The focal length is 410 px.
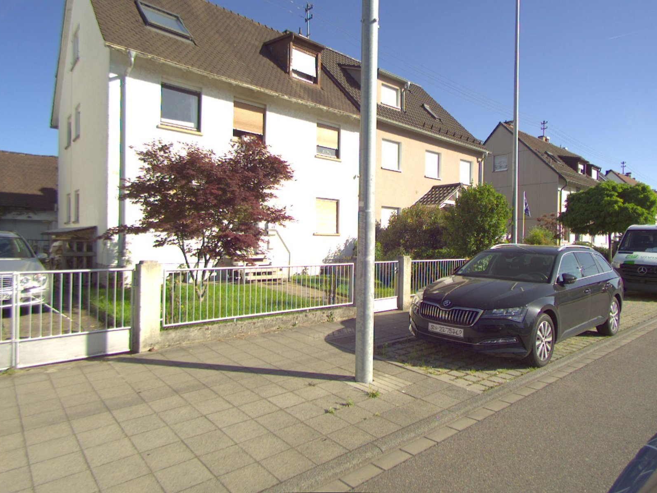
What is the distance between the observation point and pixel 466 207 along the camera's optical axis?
11.5m

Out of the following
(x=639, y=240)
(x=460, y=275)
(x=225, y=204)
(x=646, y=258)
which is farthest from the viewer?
(x=639, y=240)

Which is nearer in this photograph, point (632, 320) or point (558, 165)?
point (632, 320)

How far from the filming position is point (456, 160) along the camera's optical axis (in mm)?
20156

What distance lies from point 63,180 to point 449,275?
15.7m

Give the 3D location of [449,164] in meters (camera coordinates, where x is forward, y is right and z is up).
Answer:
(19.77, 5.88, 3.83)

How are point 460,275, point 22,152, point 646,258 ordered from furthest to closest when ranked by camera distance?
point 22,152 > point 646,258 > point 460,275

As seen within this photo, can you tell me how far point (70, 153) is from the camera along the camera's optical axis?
579 inches

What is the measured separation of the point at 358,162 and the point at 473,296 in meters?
11.7

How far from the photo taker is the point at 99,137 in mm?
11153

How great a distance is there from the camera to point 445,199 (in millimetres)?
17133

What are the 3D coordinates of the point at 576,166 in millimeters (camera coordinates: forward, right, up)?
(33865, 20764, 6428)

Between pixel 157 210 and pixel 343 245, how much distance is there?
8596 millimetres

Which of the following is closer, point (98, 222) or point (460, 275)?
point (460, 275)

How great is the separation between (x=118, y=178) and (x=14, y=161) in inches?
663

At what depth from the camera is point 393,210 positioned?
17.1 meters

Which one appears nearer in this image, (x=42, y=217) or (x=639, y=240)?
(x=639, y=240)

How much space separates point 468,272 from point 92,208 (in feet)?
35.0

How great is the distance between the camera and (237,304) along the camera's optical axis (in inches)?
310

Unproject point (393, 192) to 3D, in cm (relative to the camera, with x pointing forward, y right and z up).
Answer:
(1720, 274, 218)

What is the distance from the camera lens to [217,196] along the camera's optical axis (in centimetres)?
787

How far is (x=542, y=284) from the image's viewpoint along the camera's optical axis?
17.5 ft

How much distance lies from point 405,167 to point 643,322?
36.9ft
